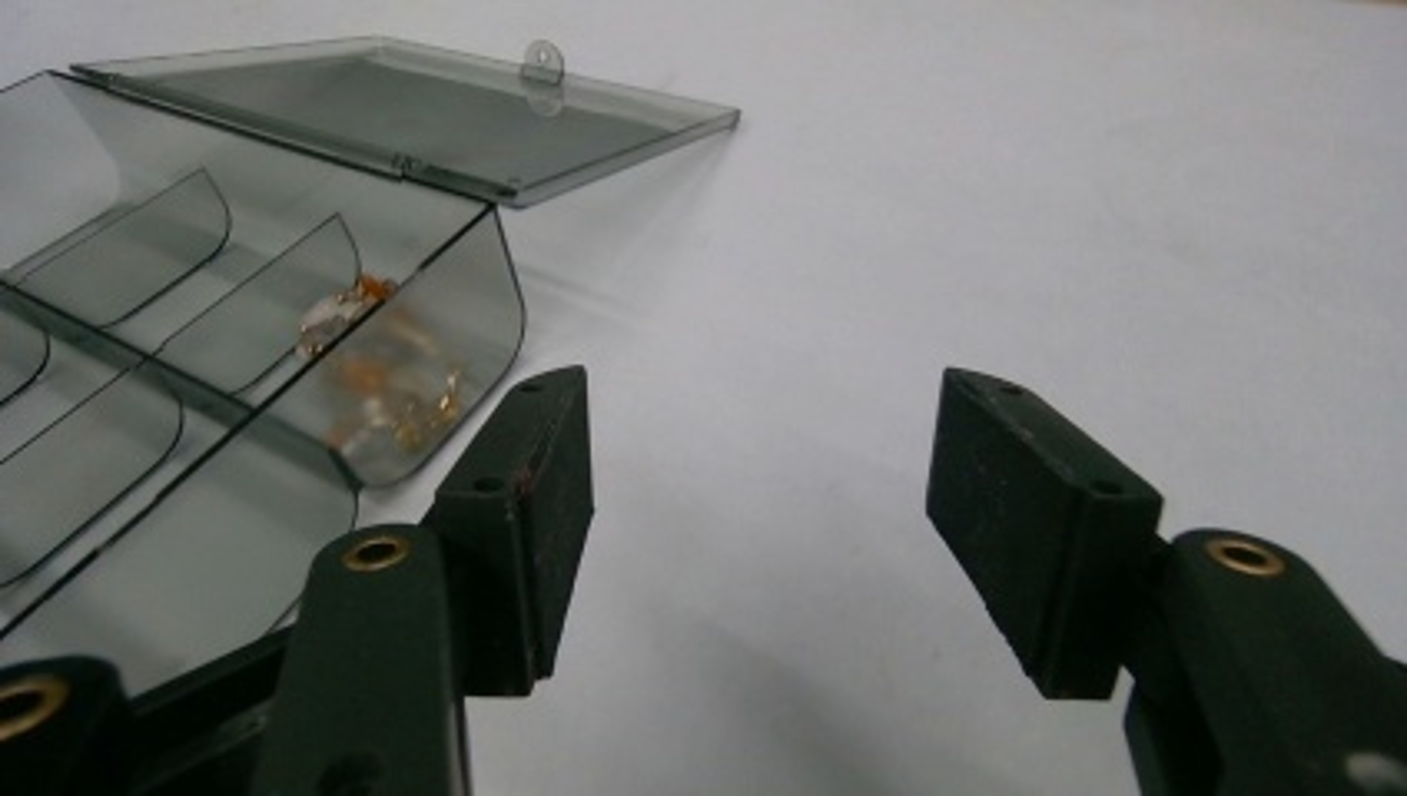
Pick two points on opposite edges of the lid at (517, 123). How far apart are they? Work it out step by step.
Physical span ~ 16.2 cm
Endpoints: (182, 110), (719, 131)
Span in the image = sqrt((719 - 182)**2 + (131 - 110)**2) = 537 px
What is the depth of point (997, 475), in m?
0.083
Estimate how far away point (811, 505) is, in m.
0.157
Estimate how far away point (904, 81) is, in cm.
27.4
